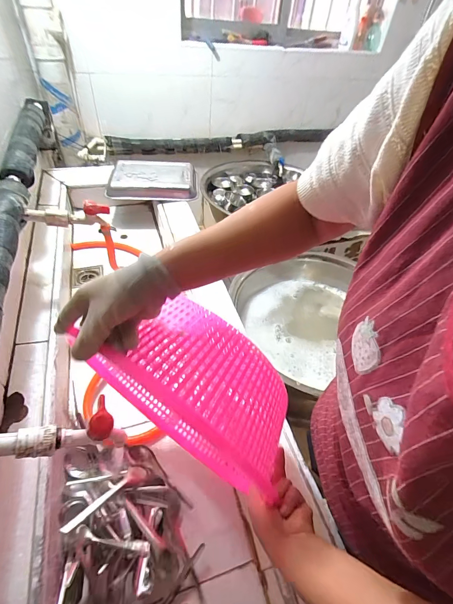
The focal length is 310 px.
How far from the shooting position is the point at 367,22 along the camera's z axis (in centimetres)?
154.4

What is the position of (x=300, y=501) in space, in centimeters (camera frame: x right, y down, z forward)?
(9.6, 25.7, 40.2)

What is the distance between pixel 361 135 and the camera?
0.819 feet

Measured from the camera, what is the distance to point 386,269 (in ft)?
0.761

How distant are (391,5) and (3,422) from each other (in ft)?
7.194

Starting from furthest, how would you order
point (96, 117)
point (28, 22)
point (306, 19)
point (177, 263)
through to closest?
point (306, 19)
point (96, 117)
point (28, 22)
point (177, 263)

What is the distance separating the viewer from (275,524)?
1.219 feet

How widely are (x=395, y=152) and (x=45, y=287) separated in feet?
2.689

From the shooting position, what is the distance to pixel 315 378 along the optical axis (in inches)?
43.68

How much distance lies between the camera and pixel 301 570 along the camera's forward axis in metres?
0.327

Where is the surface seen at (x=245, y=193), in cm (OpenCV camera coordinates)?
(9.7, -55.5, 160.0)

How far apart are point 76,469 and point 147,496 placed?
0.157 m

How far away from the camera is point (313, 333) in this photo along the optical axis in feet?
4.127

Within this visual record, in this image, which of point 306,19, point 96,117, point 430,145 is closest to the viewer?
point 430,145

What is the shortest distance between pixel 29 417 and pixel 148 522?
0.287 meters

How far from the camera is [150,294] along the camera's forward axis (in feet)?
1.078

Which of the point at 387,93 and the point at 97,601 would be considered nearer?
the point at 387,93

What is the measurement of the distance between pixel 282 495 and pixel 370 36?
2.064 m

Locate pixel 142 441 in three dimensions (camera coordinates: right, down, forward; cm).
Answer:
(-17.6, 29.4, 65.8)

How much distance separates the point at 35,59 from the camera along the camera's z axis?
44.06 inches

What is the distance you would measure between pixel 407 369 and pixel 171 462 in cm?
57.6

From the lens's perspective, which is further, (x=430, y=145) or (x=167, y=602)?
(x=167, y=602)
